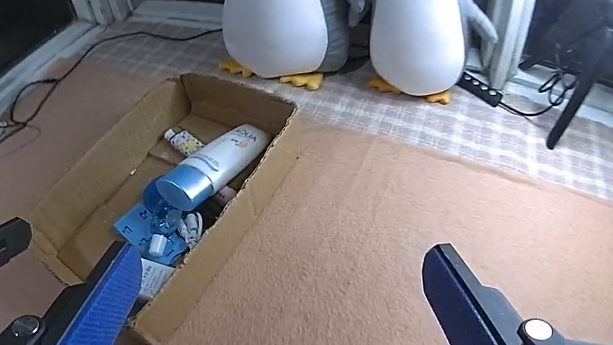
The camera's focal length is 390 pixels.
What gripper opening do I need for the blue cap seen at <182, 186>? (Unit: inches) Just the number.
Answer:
1.6
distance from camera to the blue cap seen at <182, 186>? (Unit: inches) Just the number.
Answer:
12.6
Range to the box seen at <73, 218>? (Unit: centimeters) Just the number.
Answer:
35.9
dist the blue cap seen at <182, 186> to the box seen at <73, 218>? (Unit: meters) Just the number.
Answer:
0.144
